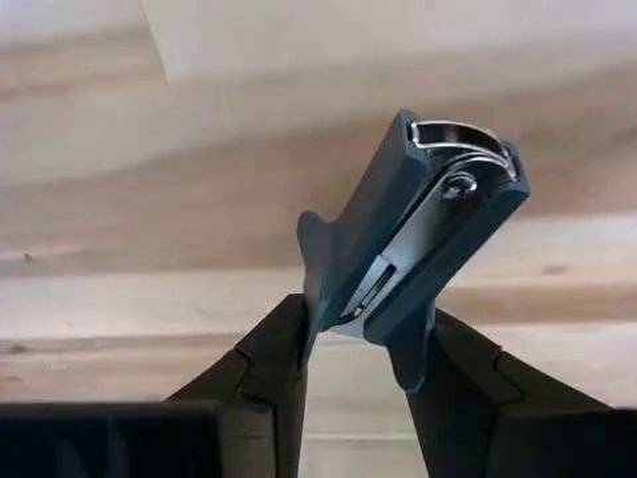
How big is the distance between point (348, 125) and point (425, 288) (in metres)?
0.04

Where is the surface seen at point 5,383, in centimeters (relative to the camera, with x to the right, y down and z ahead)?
(-14.2, 6.5, 18.9)

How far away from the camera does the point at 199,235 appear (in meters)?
0.12

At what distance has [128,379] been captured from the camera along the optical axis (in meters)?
0.18

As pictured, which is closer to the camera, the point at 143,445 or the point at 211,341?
the point at 143,445

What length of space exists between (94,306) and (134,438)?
12.7 centimetres

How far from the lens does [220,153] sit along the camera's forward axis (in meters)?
0.10

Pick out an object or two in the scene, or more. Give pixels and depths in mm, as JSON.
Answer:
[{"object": "dark staple remover", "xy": [414, 219], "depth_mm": 70}]

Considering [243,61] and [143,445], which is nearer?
[143,445]

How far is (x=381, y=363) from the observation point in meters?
0.16

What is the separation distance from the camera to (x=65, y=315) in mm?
150

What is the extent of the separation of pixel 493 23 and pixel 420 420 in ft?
0.25

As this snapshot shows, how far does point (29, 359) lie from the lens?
17.4 cm

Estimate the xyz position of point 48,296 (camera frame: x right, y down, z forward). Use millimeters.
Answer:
(-92, 20, 143)

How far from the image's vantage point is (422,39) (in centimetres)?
8.0

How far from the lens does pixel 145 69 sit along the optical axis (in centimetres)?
8.7

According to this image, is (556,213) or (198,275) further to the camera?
(198,275)

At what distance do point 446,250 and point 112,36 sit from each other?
7.5 centimetres
